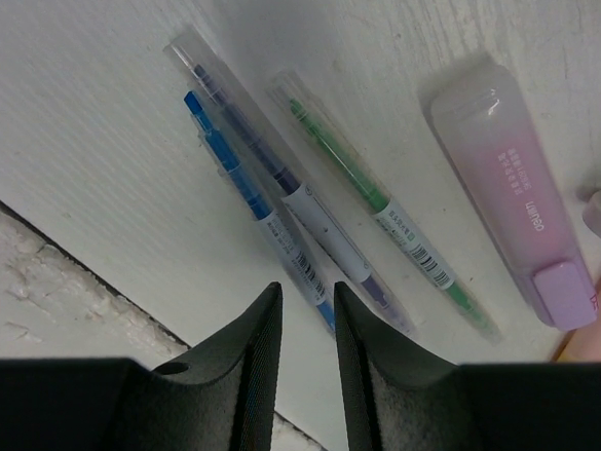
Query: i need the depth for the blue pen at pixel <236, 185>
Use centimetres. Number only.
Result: 13.2
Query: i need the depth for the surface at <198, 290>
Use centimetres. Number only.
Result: 17.1
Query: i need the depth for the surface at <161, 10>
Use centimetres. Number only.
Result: 10.4
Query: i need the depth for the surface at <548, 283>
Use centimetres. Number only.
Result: 14.1
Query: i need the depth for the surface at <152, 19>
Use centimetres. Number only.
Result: 10.5
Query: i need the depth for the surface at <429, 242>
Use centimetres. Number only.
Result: 15.1
